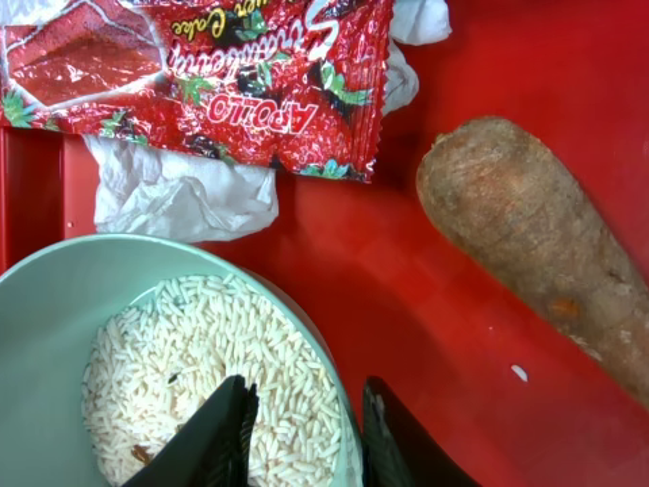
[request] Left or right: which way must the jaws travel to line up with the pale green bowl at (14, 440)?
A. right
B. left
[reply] B.
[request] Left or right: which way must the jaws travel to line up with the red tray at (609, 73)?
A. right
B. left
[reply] A.
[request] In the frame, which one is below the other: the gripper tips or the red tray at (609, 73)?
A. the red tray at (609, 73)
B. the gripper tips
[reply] B.
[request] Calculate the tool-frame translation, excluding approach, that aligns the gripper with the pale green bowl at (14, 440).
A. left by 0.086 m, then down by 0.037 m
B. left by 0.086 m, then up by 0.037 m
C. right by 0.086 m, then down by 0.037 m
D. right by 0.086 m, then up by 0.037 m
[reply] A.
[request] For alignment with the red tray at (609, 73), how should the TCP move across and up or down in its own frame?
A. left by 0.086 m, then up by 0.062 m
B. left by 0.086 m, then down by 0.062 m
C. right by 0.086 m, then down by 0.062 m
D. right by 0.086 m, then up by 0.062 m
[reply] D.
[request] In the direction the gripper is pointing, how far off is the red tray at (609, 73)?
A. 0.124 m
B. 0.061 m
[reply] B.
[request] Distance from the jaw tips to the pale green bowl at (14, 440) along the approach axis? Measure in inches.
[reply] 0.8 in
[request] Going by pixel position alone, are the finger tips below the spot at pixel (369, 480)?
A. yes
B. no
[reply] B.
